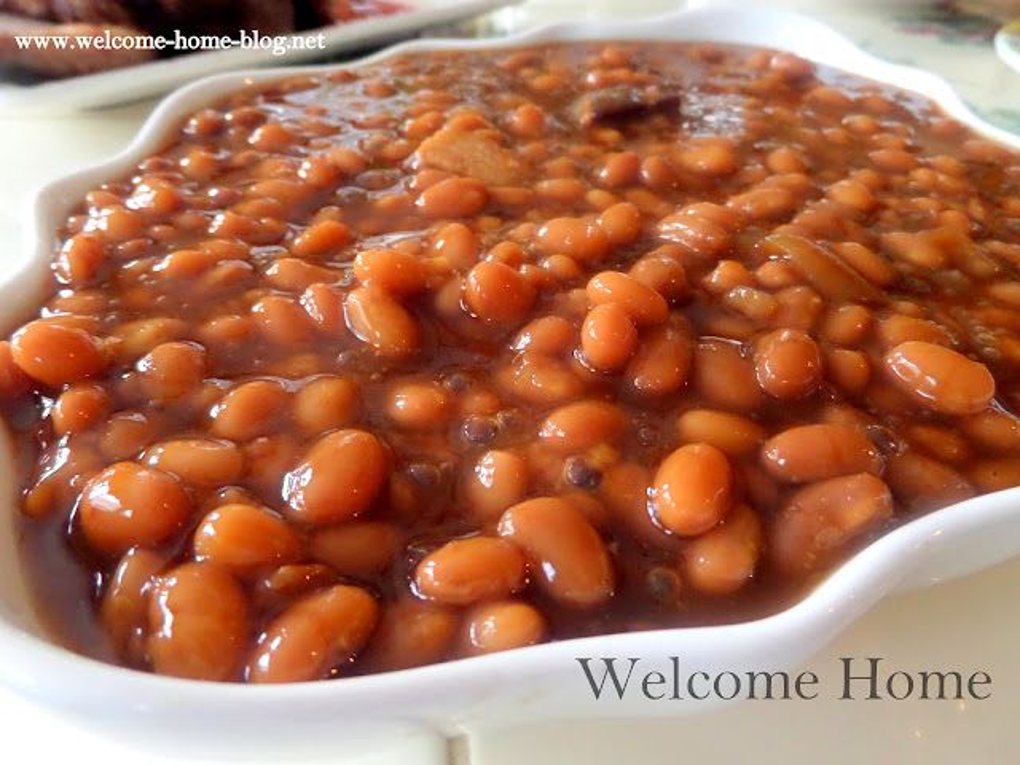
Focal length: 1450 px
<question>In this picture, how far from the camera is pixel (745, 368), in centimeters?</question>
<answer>14.0cm</answer>
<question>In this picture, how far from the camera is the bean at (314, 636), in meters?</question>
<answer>0.116m</answer>
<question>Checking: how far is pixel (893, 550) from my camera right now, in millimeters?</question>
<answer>120mm</answer>
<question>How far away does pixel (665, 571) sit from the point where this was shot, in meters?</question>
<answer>0.124m</answer>
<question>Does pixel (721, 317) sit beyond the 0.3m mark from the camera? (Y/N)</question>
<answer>N</answer>
